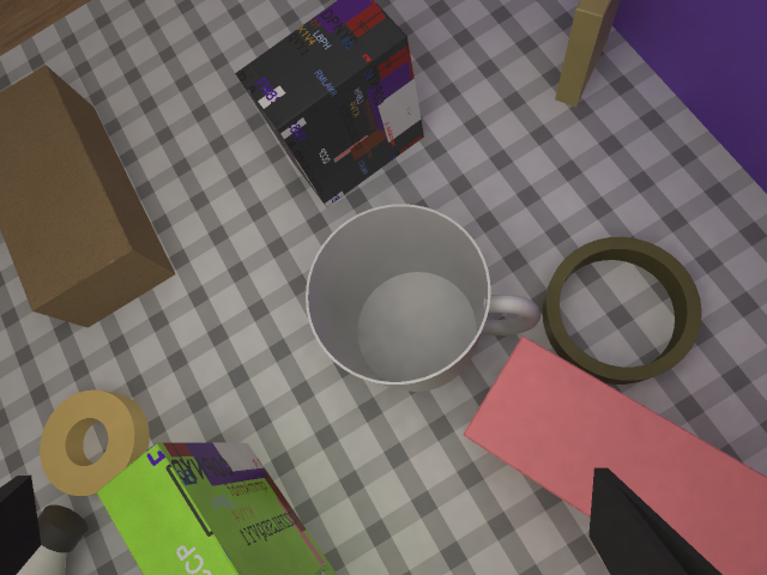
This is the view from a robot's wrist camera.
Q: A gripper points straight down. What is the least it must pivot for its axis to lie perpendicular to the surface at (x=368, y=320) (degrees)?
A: 0
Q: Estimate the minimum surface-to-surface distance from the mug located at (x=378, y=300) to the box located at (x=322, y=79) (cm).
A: 7
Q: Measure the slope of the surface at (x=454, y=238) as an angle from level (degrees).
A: 87
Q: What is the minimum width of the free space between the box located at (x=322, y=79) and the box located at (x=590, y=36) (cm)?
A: 10
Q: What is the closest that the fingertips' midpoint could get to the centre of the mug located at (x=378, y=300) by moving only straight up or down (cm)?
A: 9
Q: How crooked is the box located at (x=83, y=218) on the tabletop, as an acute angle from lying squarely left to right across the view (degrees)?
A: 60
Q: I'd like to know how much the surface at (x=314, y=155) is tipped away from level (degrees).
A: 90
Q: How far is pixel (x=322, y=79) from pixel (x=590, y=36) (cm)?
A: 17
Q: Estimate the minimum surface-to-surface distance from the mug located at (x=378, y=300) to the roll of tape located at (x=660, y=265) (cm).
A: 2
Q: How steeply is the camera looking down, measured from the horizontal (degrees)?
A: 73
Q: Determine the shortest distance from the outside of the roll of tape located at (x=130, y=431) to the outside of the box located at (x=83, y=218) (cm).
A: 5
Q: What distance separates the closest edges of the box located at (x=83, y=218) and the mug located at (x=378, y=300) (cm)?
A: 14
